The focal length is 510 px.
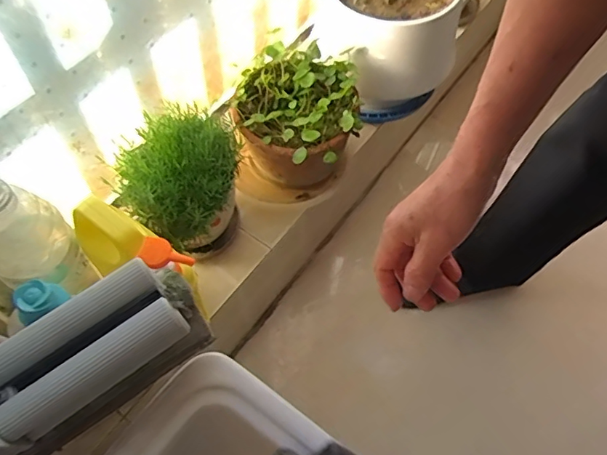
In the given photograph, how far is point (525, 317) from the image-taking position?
0.98 m

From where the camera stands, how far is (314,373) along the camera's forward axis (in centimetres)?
90.1

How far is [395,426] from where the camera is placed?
879mm

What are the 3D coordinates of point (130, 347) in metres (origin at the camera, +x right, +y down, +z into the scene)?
(-0.109, 0.075, 0.318)

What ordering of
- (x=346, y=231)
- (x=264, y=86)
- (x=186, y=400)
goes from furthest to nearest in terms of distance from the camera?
1. (x=346, y=231)
2. (x=264, y=86)
3. (x=186, y=400)

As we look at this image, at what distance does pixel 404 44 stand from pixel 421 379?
1.871 ft

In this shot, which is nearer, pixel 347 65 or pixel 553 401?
pixel 347 65

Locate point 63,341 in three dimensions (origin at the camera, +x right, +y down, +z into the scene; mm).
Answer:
(-147, 70, 311)

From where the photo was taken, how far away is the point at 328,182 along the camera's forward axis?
829mm

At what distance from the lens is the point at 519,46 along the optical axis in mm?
357

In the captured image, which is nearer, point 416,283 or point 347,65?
point 416,283

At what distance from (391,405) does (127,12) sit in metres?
0.73

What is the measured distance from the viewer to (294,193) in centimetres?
81.5

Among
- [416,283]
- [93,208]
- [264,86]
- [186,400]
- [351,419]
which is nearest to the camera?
[186,400]

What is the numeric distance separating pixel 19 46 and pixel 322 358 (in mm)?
660

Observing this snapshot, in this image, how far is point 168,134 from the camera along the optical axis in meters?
0.66

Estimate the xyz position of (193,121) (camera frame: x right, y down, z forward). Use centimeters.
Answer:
(-14.8, -14.3, 68.2)

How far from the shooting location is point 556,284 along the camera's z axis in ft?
3.25

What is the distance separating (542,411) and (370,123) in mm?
607

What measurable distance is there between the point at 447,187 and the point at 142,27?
0.46 meters

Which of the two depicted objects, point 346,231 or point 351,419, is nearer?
point 351,419

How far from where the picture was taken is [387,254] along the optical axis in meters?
0.44

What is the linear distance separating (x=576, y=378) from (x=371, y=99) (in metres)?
0.65
